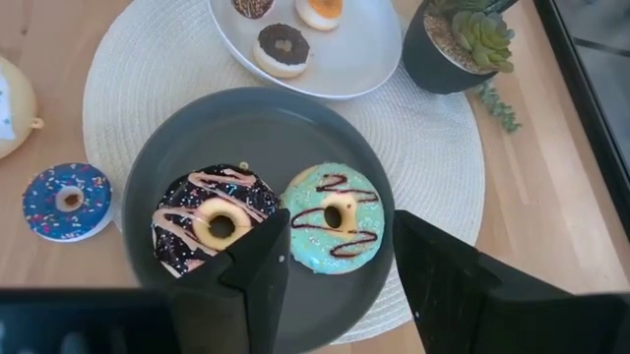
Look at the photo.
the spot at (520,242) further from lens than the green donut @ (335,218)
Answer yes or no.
yes
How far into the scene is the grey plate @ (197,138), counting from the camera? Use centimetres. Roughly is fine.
24 centimetres
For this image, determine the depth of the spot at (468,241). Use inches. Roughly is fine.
12 inches
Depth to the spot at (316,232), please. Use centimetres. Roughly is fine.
22 centimetres
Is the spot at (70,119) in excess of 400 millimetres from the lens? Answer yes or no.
no
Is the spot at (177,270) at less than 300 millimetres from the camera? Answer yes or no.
yes
